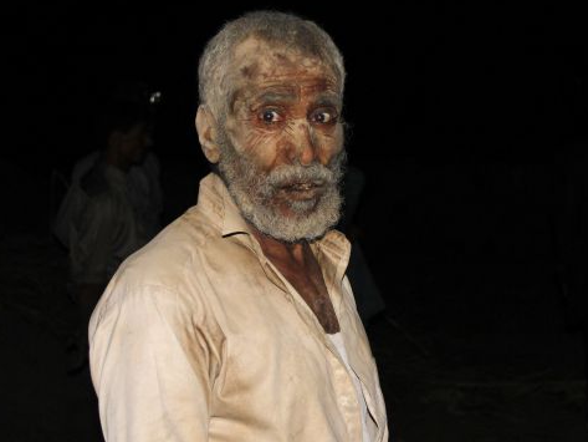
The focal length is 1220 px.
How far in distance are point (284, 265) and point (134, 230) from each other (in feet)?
12.1

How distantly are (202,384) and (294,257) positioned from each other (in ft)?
1.54

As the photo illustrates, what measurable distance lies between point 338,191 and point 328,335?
24cm

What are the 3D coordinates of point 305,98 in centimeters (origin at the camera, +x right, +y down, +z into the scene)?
(2, -19, 192)

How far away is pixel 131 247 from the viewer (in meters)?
5.68

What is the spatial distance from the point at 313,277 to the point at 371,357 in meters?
0.18

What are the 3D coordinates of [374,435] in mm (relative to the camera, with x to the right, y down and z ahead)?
(132, 350, 1999)

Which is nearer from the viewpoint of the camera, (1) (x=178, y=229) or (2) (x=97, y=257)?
(1) (x=178, y=229)

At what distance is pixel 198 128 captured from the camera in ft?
6.82

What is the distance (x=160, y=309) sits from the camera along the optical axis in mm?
1691

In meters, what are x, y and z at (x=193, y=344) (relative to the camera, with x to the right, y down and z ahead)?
(-0.14, 0.17, 1.70)

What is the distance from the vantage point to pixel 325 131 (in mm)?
1960

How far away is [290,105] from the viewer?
1.92 metres

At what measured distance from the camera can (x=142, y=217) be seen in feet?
19.4

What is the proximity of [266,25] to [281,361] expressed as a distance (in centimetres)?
53

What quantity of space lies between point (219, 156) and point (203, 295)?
338mm

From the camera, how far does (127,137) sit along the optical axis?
565 centimetres

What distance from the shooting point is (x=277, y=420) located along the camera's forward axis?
1.75m

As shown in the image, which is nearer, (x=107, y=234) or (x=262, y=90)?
(x=262, y=90)

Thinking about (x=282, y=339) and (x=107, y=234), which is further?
(x=107, y=234)

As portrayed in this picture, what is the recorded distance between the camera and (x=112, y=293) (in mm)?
1738
